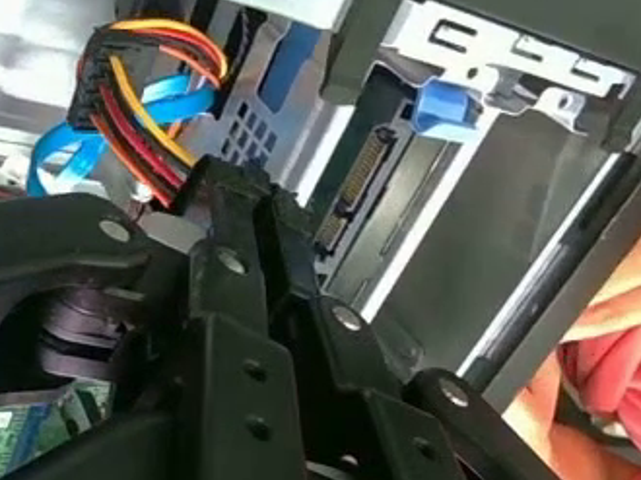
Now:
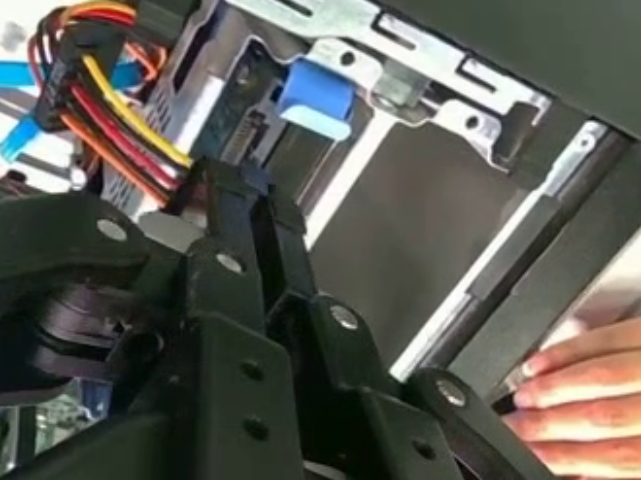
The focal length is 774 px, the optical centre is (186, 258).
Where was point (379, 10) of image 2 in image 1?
[518, 35]
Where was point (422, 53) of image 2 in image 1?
[547, 62]
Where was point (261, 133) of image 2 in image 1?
[390, 147]
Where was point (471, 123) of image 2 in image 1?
[562, 103]
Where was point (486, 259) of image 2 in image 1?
[576, 212]
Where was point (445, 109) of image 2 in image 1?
[545, 97]
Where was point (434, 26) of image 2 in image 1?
[557, 38]
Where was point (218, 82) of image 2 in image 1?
[348, 108]
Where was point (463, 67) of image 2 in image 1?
[576, 65]
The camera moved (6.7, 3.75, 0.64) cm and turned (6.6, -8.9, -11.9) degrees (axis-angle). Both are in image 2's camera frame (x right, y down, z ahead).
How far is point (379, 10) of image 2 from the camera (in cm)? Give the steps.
Same point in image 1: (518, 35)
Lens distortion: small
Without the rotation = (518, 35) rotated by (-6.6, 8.9, 11.9) degrees = (695, 203)
Shift in x = 695 - 379 = 316 px
Pixels from centre = 695 - 186 = 509 px
Depth = (focal length * move right - pixels from centre * move ahead) / shift = (774 * 6.7 - 509 * 0.64) / 316 = (5185.8 - 325.76) / 316 = 4860.04 / 316 = 15.4 cm
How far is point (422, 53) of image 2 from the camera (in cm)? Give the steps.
Same point in image 1: (547, 62)
Lens distortion: small
Without the rotation = (547, 62) rotated by (-6.6, 8.9, 11.9) degrees = (724, 237)
Shift in x = 724 - 422 = 302 px
Pixels from centre = 724 - 186 = 538 px
Depth = (focal length * move right - pixels from centre * move ahead) / shift = (774 * 6.7 - 538 * 0.64) / 302 = (5185.8 - 344.32) / 302 = 4841.48 / 302 = 16.0 cm
